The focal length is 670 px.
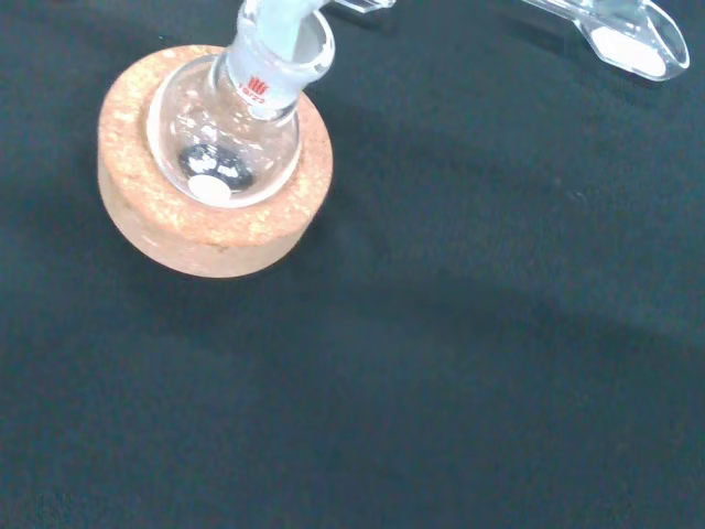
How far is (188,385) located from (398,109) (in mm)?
154

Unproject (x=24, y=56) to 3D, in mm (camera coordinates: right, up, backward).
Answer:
(-121, 76, -248)

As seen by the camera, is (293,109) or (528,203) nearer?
(293,109)

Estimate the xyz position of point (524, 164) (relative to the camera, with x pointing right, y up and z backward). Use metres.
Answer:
(0.080, 0.048, -0.319)

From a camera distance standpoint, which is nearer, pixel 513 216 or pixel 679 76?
pixel 513 216

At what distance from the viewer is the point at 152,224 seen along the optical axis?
21.5cm

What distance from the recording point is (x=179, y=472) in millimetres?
215

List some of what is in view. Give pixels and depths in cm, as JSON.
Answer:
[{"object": "round bulb", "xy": [226, 138], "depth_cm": 21.6}]

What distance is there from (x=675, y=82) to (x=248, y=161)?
27.9 cm

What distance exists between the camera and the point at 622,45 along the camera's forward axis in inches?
14.46

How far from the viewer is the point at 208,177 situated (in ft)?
0.722

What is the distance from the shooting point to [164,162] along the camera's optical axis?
21.8cm

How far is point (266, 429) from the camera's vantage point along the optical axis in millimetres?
229

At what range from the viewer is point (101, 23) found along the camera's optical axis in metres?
0.265

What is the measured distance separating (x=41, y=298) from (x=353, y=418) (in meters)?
0.112

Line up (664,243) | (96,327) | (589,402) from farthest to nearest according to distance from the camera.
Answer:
(664,243), (589,402), (96,327)

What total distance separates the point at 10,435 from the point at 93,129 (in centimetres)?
11.0

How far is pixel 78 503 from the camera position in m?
0.202
